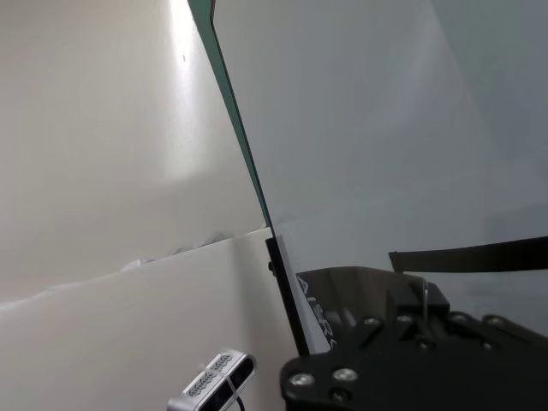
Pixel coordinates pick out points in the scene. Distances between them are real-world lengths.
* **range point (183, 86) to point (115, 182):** 0.32 m
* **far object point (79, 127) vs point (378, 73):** point (79, 127)
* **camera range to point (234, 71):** 0.86 m
